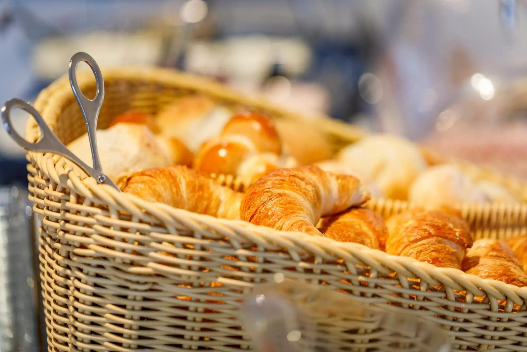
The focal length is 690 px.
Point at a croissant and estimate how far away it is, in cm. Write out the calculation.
Location: (300, 198)
Endpoints: (241, 206), (364, 189)
Size in the image = √((364 - 241)² + (206 - 189)²) = 124 px
Real size ≈ 11.5 cm
Depth = focal length × real size / size in the image = 690 × 11.5 / 124 = 64.0 cm
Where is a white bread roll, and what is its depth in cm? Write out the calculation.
Location: (122, 150)
Endpoints: (67, 147), (166, 155)
Size in the image = √((166 - 67)² + (155 - 147)²) = 99 px
Real size ≈ 10.5 cm
Depth = focal length × real size / size in the image = 690 × 10.5 / 99 = 73.2 cm
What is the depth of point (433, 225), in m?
0.666
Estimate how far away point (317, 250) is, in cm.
54.5
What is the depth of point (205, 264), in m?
0.553
